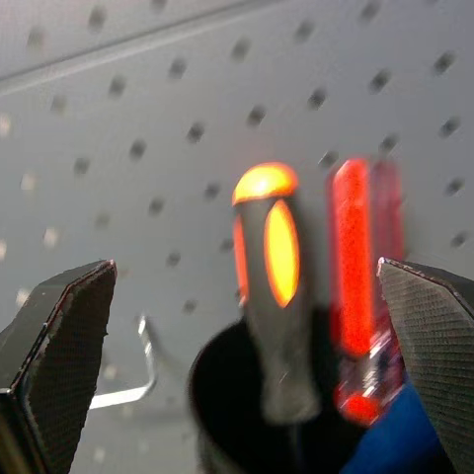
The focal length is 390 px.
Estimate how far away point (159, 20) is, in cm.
16.1
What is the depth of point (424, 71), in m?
0.167
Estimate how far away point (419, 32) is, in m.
0.162
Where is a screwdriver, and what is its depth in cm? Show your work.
Pixel: (270, 271)
Opposite edges: (240, 297), (306, 290)
Size in pixels = sqrt((306 - 240)**2 + (297 - 290)**2) = 66 px
Real size ~ 2.6 cm
Distance from the camera = focal length * real size / size in pixels = 390 * 2.6 / 66 = 15.4 cm
